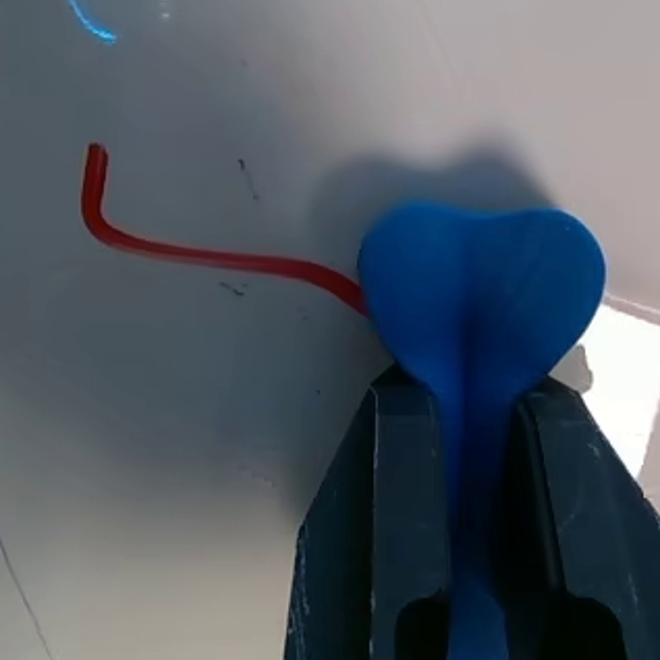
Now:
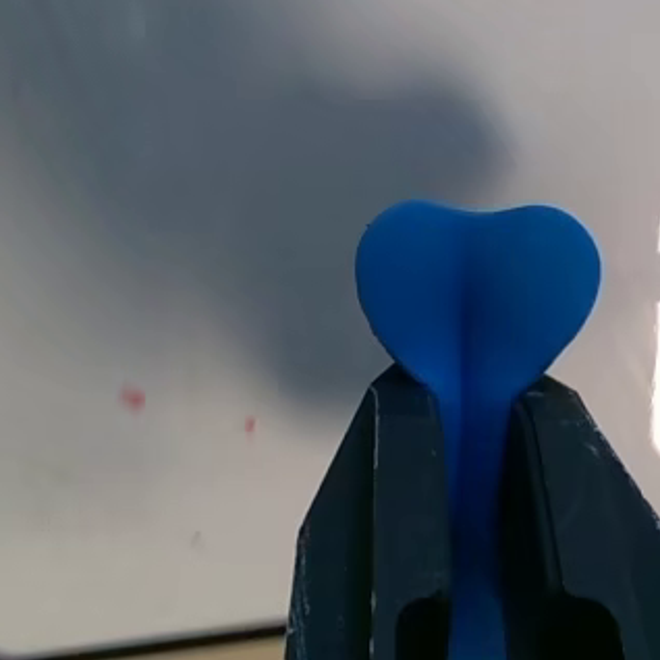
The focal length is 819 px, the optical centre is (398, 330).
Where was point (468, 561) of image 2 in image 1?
moved
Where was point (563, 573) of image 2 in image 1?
on the gripper
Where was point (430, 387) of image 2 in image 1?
on the gripper
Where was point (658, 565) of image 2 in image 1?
on the gripper
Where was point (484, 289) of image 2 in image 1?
moved
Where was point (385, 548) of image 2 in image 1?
on the gripper
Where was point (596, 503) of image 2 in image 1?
on the gripper
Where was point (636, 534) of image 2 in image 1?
on the gripper
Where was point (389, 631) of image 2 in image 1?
on the gripper
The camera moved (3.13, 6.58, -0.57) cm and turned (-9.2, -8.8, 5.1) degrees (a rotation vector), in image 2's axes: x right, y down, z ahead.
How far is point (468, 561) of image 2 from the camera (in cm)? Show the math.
Same point in image 1: it moved, so can't triangulate
Estimated depth ≈ 11.4 cm
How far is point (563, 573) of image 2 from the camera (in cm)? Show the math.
Same point in image 1: it moves with the camera, so can't triangulate
Estimated depth ≈ 8.6 cm
